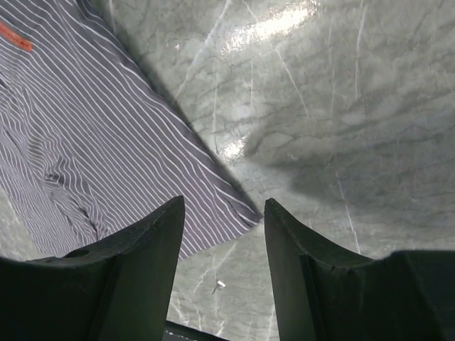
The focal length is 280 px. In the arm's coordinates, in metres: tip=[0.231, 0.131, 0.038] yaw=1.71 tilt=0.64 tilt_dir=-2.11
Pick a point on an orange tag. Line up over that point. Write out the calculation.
Orange tag: at (16, 39)
Spot straight below the gripper: (248, 180)
Gap right in the picture ~ -0.209 m
Gap up in the picture ~ 0.076 m
Picture right, in the arm's axes = (cos(yaw), sin(yaw)) = (cos(1.71), sin(1.71)) = (-0.139, 0.990)
Picture up, in the arm's axes = (-sin(yaw), cos(yaw)) = (-0.990, -0.139)
Move = gap right * picture right + gap up * picture up = -0.209 * (-0.139, 0.990) + 0.076 * (-0.990, -0.139) = (-0.046, -0.217) m
Target = tip + move = (0.231, 0.131) + (-0.046, -0.217) = (0.185, -0.086) m
Length of the move = sqrt((-0.046)**2 + (-0.217)**2) = 0.222 m
Already lined up (within 0.02 m)? 0.222 >= 0.02, so no
